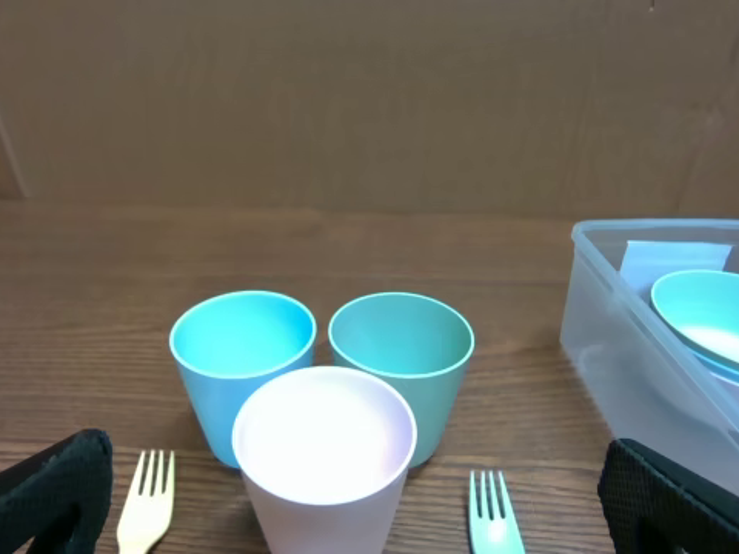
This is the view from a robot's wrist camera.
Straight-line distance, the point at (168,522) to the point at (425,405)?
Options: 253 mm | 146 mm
146 mm
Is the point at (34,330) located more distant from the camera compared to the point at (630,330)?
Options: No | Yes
Yes
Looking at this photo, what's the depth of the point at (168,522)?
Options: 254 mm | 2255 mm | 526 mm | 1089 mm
254 mm
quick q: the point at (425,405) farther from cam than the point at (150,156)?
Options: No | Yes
No
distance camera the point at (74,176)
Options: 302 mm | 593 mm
593 mm
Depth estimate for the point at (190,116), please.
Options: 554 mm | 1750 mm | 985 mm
554 mm
